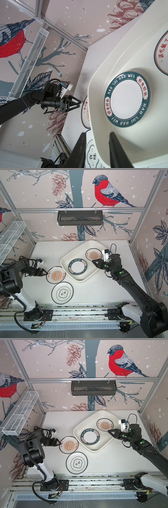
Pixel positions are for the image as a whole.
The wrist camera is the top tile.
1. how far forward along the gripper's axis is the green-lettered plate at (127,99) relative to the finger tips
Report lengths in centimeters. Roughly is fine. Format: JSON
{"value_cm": 20}
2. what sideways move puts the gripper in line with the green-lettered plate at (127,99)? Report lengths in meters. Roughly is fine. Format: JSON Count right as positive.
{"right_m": 0.11}
